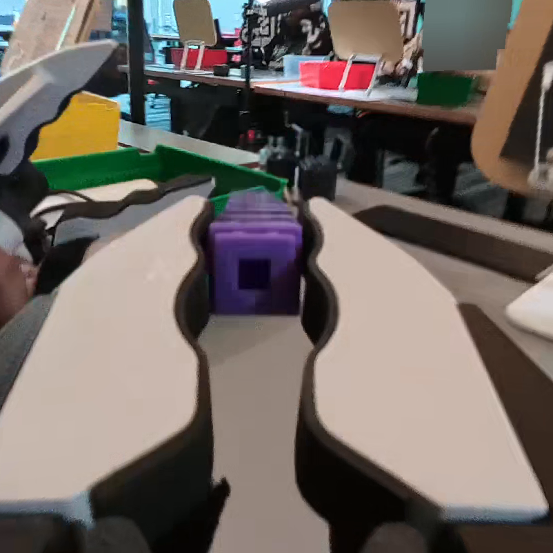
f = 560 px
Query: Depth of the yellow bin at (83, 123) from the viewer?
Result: 0.901 m.
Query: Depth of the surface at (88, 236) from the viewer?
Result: 0.263 m.
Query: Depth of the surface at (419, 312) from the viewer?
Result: 0.095 m.
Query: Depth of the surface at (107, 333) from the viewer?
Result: 0.088 m.
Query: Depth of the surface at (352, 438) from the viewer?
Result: 0.074 m.
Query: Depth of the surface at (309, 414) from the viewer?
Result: 0.077 m.
